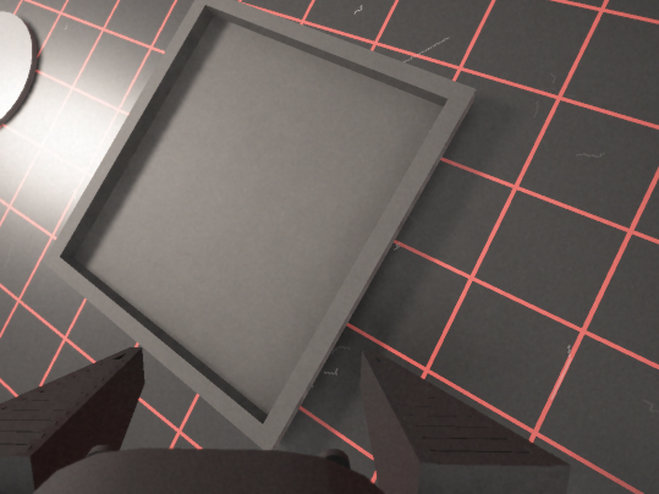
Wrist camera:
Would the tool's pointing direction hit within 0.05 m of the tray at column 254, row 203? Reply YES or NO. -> YES
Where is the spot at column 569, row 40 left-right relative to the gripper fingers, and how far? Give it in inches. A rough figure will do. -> right by 5 in
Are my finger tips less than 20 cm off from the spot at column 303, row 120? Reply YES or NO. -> YES
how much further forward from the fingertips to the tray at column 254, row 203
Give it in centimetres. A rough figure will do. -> 8 cm
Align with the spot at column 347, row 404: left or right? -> right
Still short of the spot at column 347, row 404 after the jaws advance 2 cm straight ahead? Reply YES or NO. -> YES
